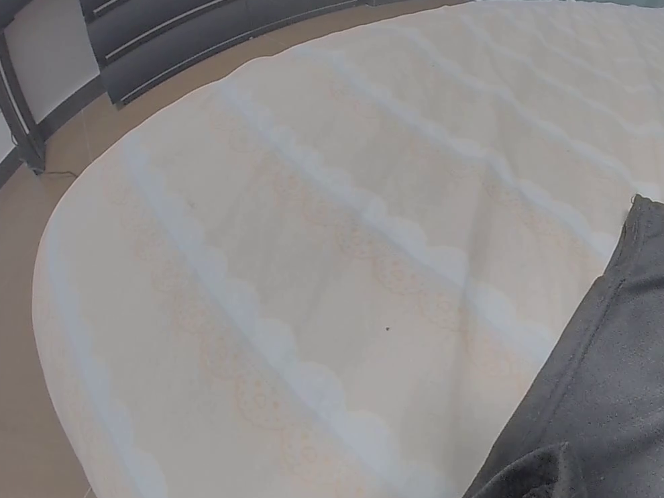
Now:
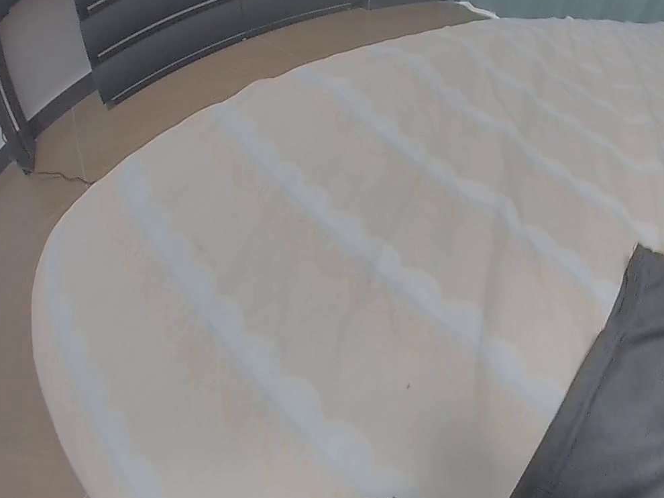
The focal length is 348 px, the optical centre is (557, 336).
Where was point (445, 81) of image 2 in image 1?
[441, 53]
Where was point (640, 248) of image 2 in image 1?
[639, 198]
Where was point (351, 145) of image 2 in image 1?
[346, 109]
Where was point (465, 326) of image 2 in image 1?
[451, 271]
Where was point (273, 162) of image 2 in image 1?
[268, 126]
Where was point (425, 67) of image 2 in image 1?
[422, 41]
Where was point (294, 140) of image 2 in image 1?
[289, 107]
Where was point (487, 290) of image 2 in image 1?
[476, 237]
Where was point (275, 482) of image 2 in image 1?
[245, 424]
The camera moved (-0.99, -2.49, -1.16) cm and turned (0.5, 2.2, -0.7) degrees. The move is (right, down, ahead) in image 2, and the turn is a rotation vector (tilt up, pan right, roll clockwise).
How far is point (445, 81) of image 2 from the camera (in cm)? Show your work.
In image 1: (441, 53)
Lens distortion: too large to triangulate
Estimated depth ~ 25.5 cm
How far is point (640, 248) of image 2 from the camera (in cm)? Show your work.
In image 1: (639, 198)
Lens distortion: too large to triangulate
Estimated depth ~ 22.0 cm
